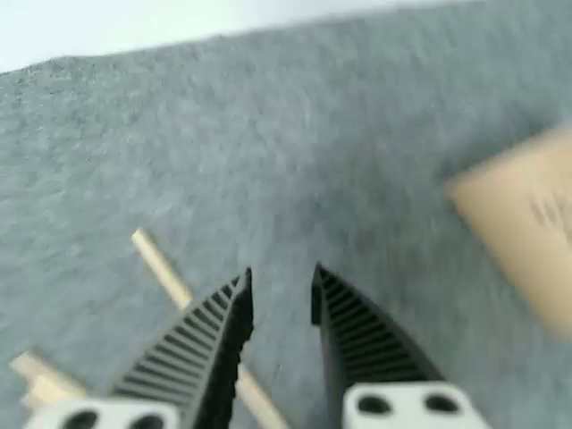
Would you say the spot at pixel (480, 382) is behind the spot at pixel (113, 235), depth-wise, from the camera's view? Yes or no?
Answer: No.
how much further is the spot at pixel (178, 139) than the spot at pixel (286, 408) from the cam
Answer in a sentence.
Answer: Behind the spot at pixel (286, 408), at a greater camera distance, sits the spot at pixel (178, 139), by 4.8cm.
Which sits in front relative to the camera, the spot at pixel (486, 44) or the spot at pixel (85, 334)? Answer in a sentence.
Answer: Of the spot at pixel (486, 44) and the spot at pixel (85, 334), the one in front from the camera's view is the spot at pixel (85, 334).
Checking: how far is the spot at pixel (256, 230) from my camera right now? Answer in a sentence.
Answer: The estimated depth of the spot at pixel (256, 230) from the camera is 24.2cm.
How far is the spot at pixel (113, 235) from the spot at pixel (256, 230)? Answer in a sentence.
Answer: Taking depth into account, the spot at pixel (113, 235) and the spot at pixel (256, 230) are 8.8cm apart.
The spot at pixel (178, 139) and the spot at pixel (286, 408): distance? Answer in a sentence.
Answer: The real-world distance between the spot at pixel (178, 139) and the spot at pixel (286, 408) is approximately 17.3cm.
